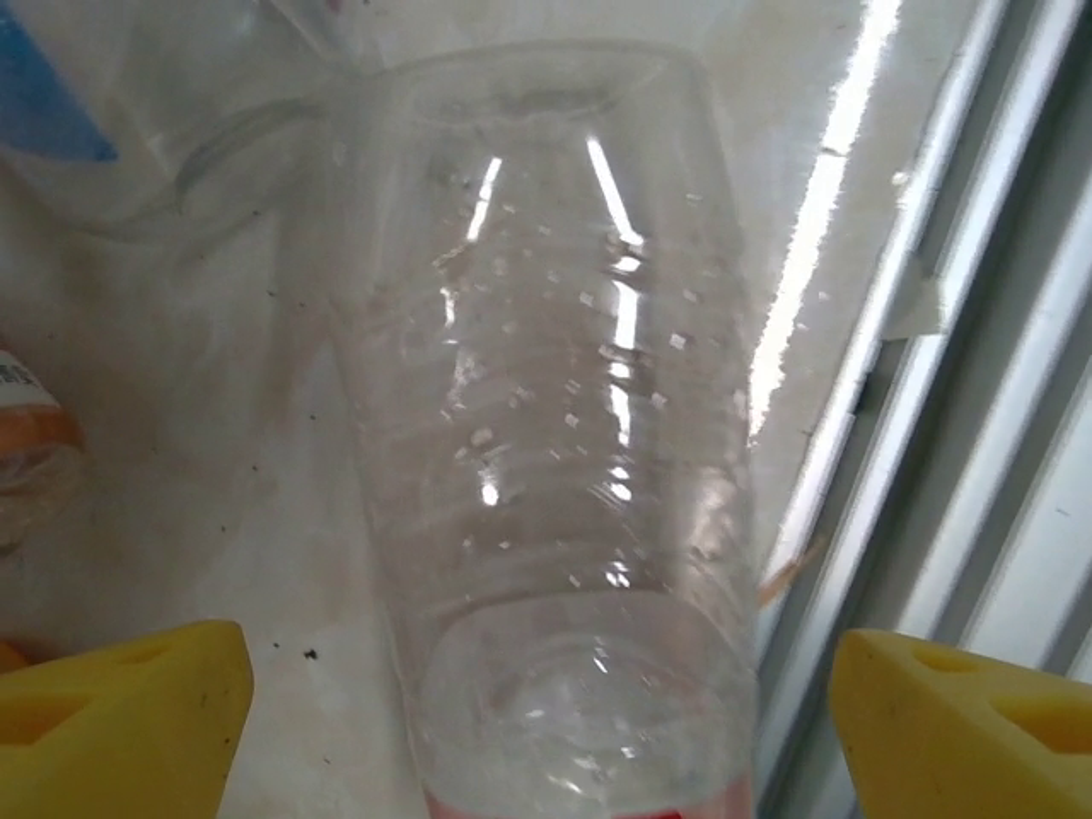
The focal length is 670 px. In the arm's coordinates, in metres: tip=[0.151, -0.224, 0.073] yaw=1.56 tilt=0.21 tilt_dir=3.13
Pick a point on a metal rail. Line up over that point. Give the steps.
Metal rail: at (956, 393)
Going straight down, the gripper lands at: (540, 553)
Error right in the picture ≈ 0.093 m
Error up in the picture ≈ 0.026 m
Picture right, in the arm's axes = (cos(yaw), sin(yaw)) = (cos(1.56), sin(1.56)) = (0.011, 1.000)
Picture up, in the arm's axes = (-sin(yaw), cos(yaw)) = (-1.000, 0.011)
Move = error right * picture right + error up * picture up = 0.093 * (0.011, 1.000) + 0.026 * (-1.000, 0.011) = (-0.025, 0.093) m
New position = tip + move = (0.151, -0.224) + (-0.025, 0.093) = (0.126, -0.131) m
Distance to move = sqrt((-0.025)^2 + 0.093^2) = 0.096 m
Already lined up (within 0.02 m)? 0.096 >= 0.02, so no
